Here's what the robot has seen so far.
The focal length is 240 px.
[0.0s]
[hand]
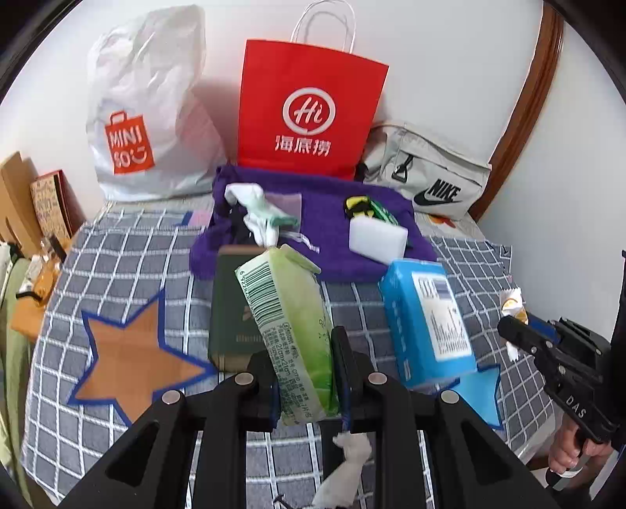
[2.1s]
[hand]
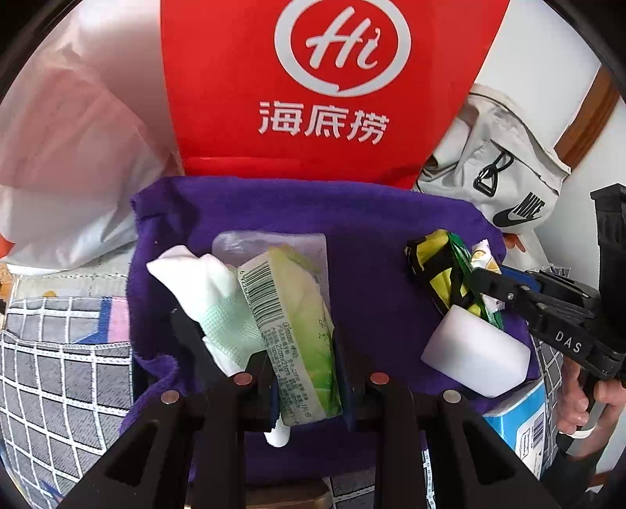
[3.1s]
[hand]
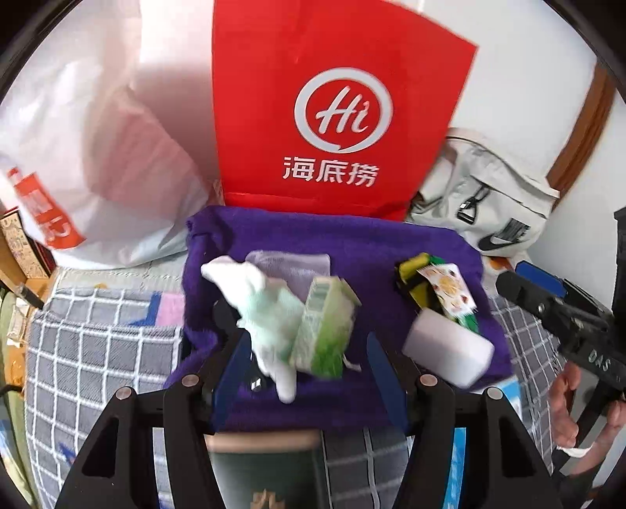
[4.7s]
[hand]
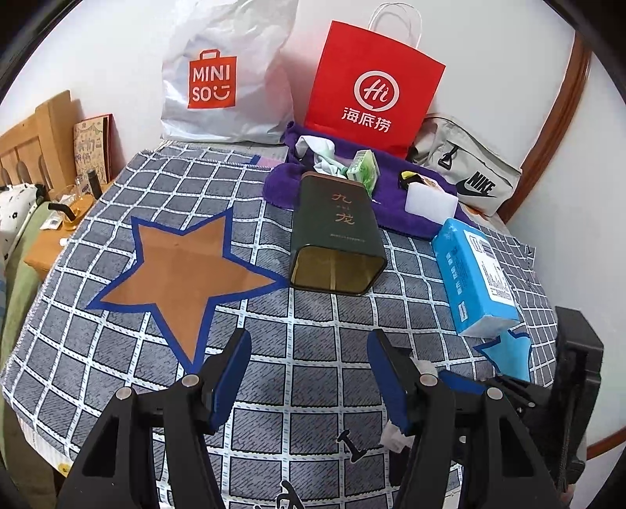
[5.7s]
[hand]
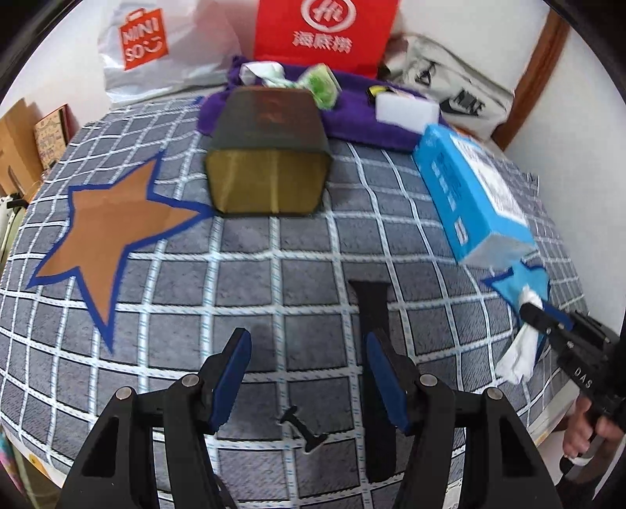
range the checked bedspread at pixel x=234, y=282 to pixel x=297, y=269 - 0.041 meters
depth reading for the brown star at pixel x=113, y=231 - 0.145 meters
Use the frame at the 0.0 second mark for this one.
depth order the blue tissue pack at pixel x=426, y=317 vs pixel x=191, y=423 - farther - The blue tissue pack at pixel x=426, y=317
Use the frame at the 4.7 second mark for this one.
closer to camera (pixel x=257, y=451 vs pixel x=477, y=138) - Pixel x=257, y=451
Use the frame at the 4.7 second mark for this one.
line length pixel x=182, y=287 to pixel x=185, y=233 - 0.068 meters
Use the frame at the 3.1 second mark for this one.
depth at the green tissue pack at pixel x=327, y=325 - 0.171 meters
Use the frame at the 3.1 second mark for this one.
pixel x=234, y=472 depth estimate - 0.102 meters
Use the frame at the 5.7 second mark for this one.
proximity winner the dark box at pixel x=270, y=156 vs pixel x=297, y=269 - The dark box at pixel x=270, y=156
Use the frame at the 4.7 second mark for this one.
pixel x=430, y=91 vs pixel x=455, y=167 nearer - Pixel x=430, y=91
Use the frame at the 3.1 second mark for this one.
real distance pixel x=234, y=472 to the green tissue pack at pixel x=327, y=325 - 0.122 meters
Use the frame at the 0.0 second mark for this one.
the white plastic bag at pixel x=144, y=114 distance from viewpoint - 0.205 meters
